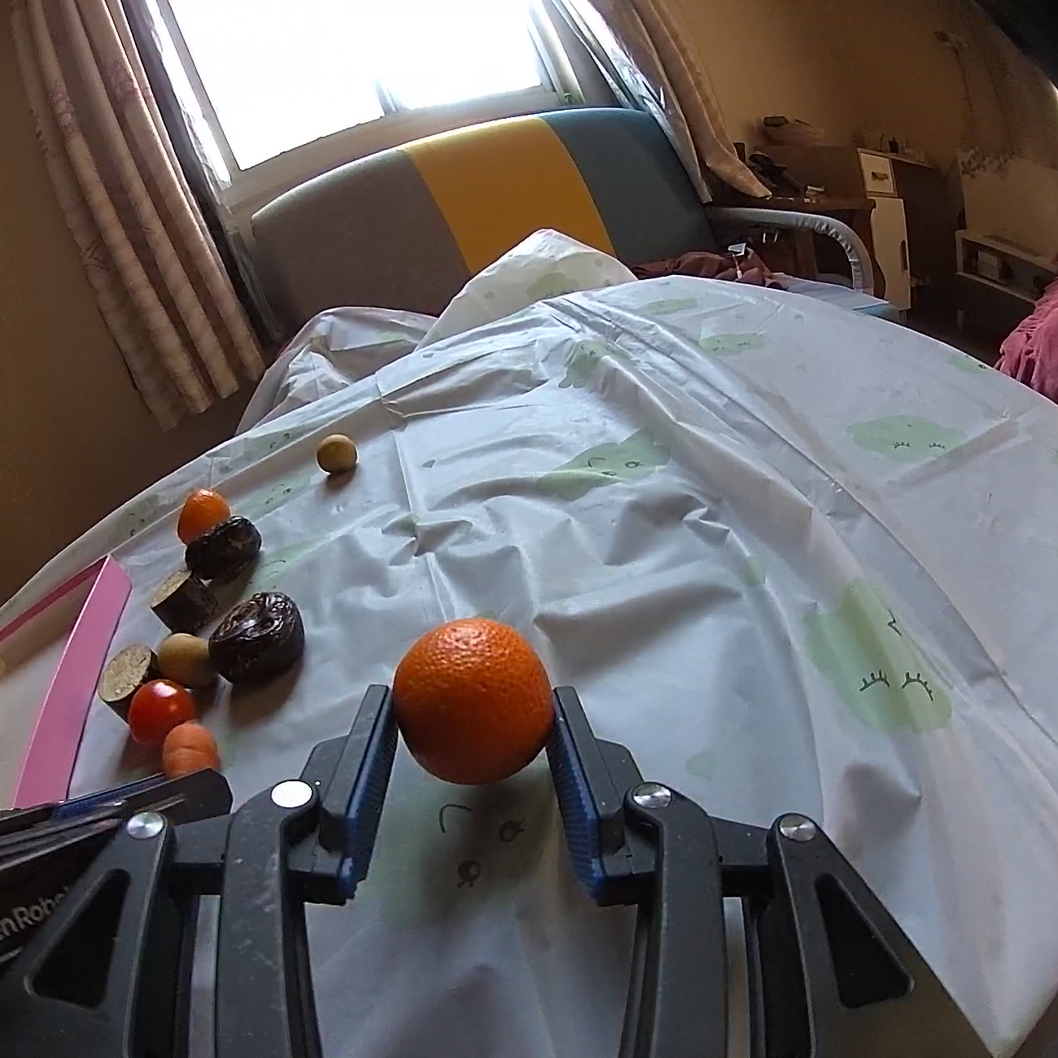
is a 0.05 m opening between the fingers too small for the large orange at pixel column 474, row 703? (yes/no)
No.
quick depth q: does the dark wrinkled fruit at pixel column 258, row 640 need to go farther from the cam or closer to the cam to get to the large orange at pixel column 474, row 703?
Closer.
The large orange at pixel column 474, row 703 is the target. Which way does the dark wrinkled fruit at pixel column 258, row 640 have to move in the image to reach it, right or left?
Right.
